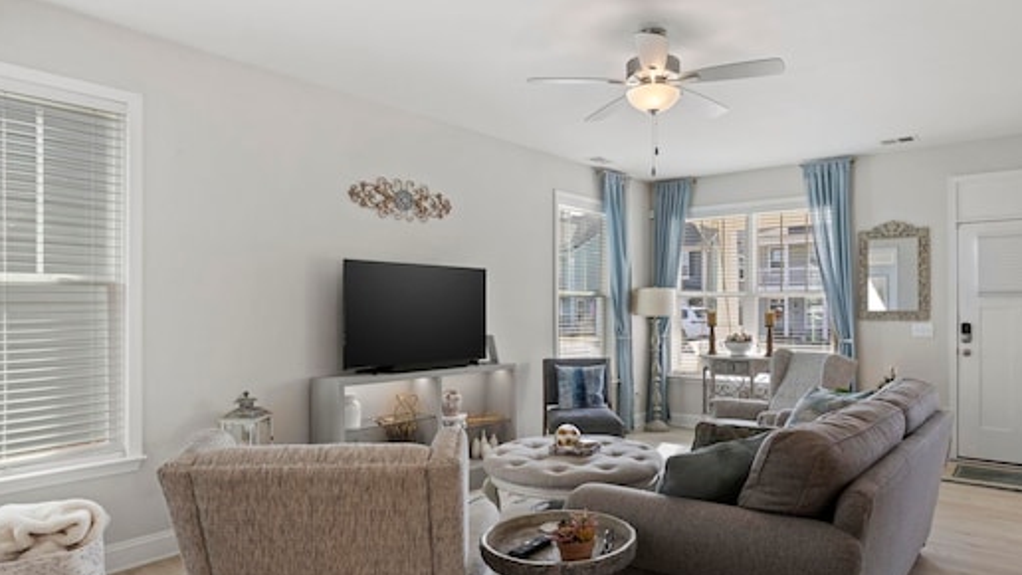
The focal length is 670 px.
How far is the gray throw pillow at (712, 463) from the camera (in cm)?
218.4
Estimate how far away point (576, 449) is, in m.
3.60
